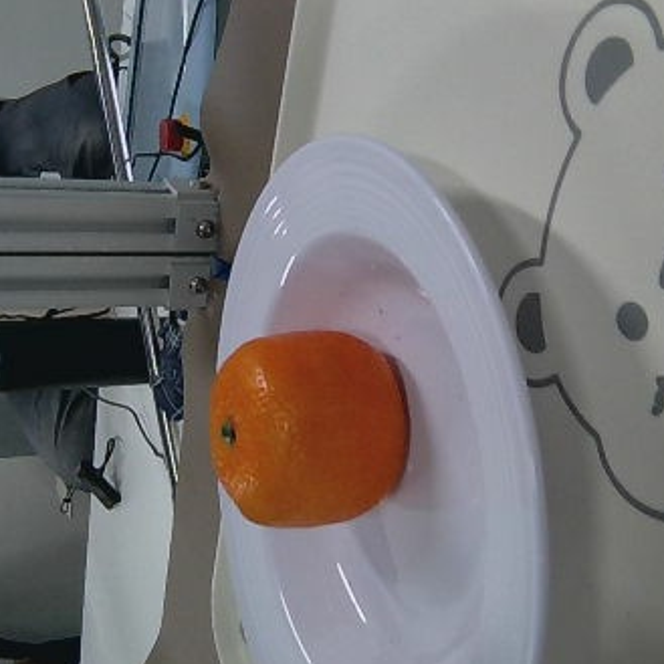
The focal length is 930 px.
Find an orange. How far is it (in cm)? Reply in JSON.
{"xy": [309, 418], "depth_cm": 29.9}
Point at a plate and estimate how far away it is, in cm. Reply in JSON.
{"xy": [394, 620], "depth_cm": 33.1}
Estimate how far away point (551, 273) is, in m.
0.250
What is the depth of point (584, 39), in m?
0.236
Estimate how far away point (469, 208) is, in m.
0.286
